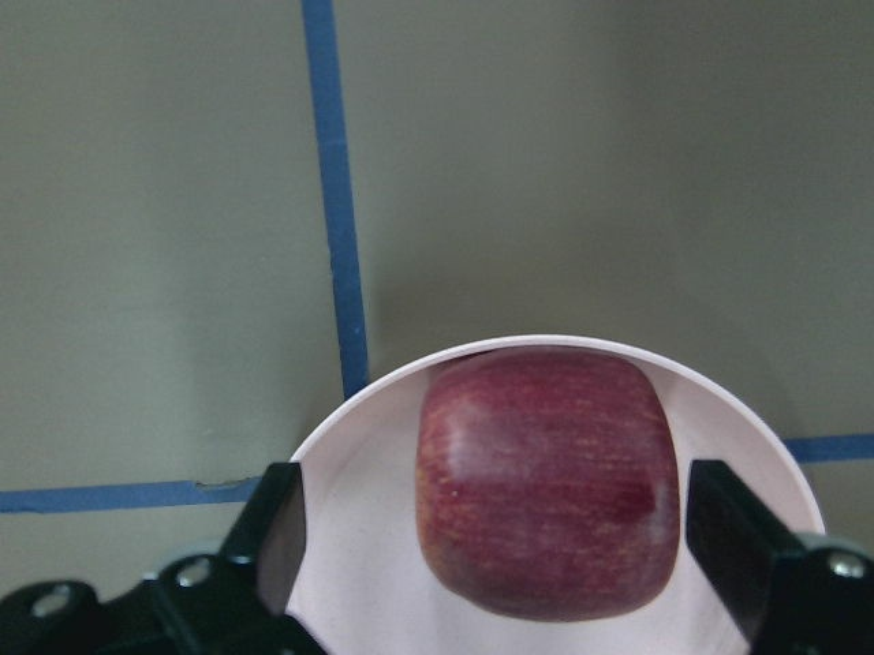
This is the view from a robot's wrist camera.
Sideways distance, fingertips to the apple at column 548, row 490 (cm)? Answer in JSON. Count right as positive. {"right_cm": 1.2}
